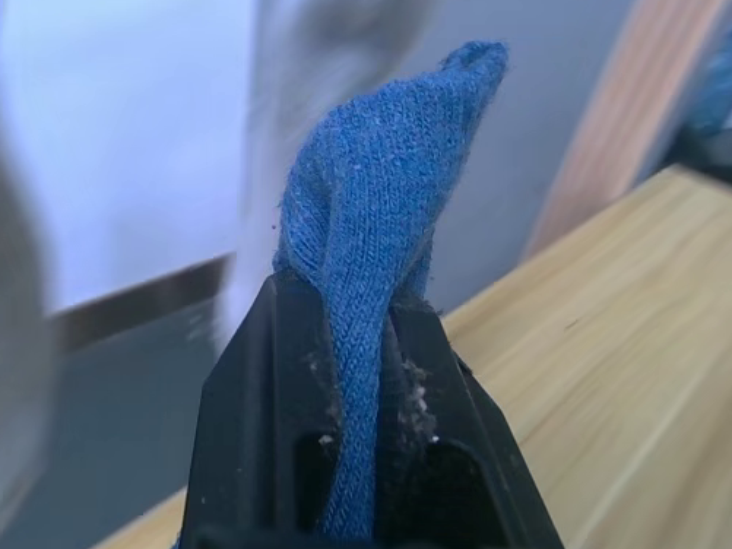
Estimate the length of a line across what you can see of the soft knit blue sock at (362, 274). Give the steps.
Real size ~ 2.2 cm
Edges: (280, 250), (421, 291)
Apparent size = sqrt((421 - 280)**2 + (291 - 250)**2) = 147 px
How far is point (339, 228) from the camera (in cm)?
7.7
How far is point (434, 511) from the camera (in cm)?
6.2
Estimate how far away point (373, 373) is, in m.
0.07
